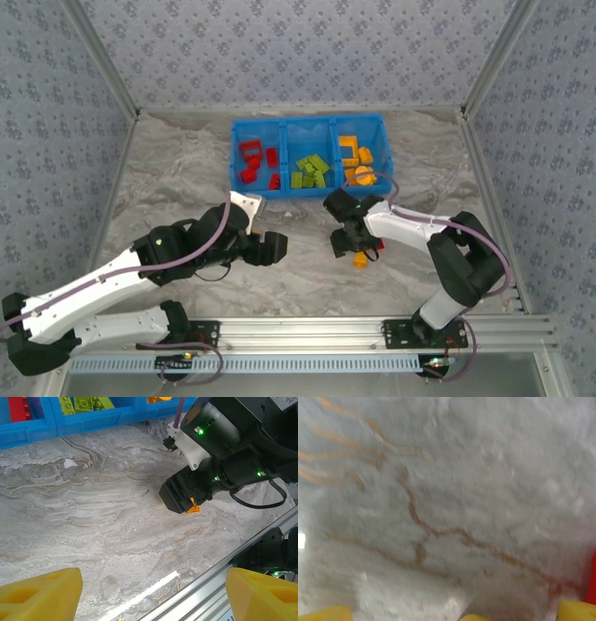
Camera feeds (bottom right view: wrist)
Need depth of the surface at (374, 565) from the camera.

9.7 cm

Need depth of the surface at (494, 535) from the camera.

9.6 cm

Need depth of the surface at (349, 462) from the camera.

8.6 cm

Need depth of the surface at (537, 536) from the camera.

9.8 cm

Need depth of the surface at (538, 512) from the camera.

9.5 cm

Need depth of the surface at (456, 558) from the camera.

9.8 cm

